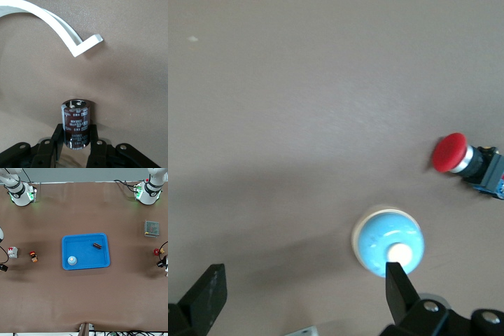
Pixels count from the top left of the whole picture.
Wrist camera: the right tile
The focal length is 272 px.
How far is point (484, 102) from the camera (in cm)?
26.1
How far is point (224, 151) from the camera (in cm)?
24.7
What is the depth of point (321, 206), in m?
0.257
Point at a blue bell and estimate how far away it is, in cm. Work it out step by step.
Location: (386, 240)
Edges: (357, 222), (418, 263)
Size in the image = √((418 - 357)² + (263 - 222)²) = 73 px
Real size ≈ 6.4 cm
Distance from the camera = focal length · real size / size in the image = 272 · 6.4 / 73 = 23.8 cm
